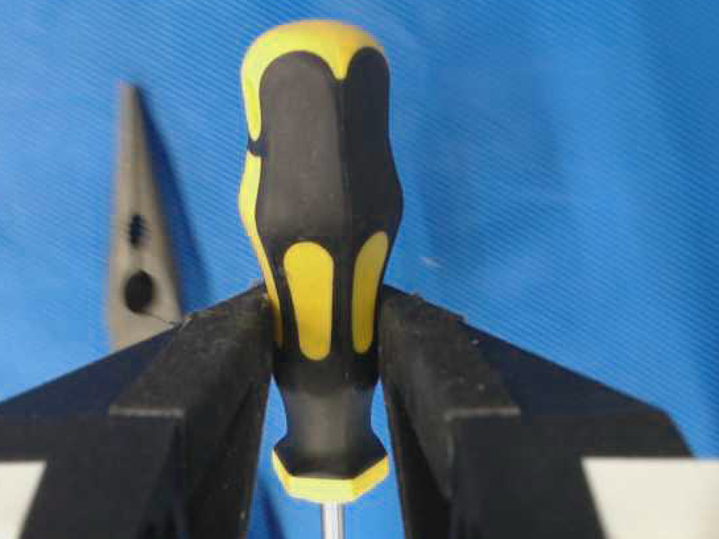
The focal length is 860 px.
What distance is pixel <16, 306> from the camera at? Reply in plain English. -> The camera is 19.5 cm from pixel <16, 306>.
Pixel <52, 206> and pixel <309, 173>: which is further from the camera? Reply in plain English. -> Pixel <52, 206> is further away.
What's the camera depth reading for pixel <54, 232>? Reply in plain English. -> I'd say 19.3 cm.
I'd like to know the distance between pixel <60, 124> and pixel <52, 206>. Reply in plain English. -> The distance is about 1.8 cm.
how far away is pixel <16, 306> from pixel <54, 232>
Reply in plain English. -> The distance is about 2.0 cm.
What's the range from the camera to pixel <60, 124>? Reply in plain English. -> Approximately 18.9 cm.
